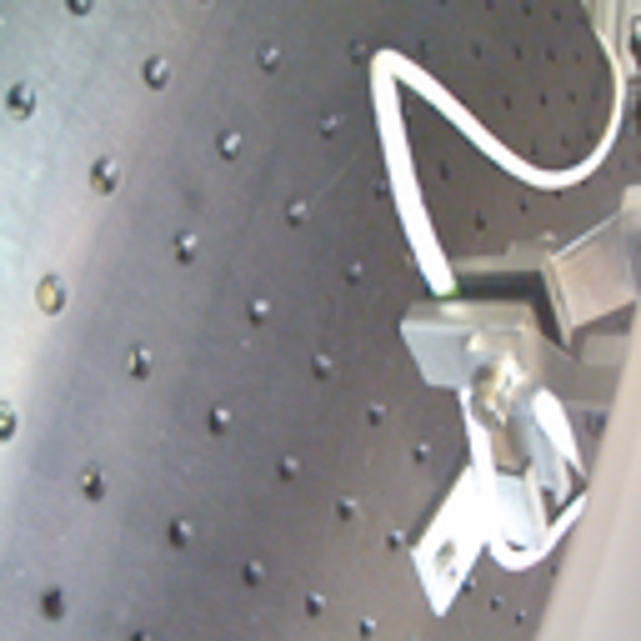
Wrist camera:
Of the two, the spot at pixel [77, 538] and the spot at pixel [317, 97], the one nearest the camera is the spot at pixel [77, 538].
The distance between the camera and the spot at pixel [112, 162] comes out to 118 mm.
Of the two, the spot at pixel [292, 47] and the spot at pixel [413, 92], the farther is the spot at pixel [413, 92].
